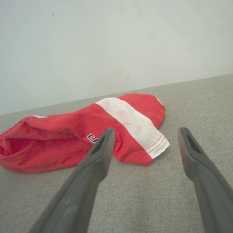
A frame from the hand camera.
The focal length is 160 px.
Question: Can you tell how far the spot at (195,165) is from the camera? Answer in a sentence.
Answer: The range from the camera to the spot at (195,165) is 0.073 meters.

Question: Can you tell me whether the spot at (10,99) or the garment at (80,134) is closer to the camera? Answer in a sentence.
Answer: Between the spot at (10,99) and the garment at (80,134), the one closer to the camera is the garment at (80,134).

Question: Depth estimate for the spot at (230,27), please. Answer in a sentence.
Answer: The distance between the lens and the spot at (230,27) is 0.486 meters.

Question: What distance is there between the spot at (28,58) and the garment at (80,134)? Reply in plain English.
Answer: Straight-line distance, the spot at (28,58) to the garment at (80,134): 0.632 meters.

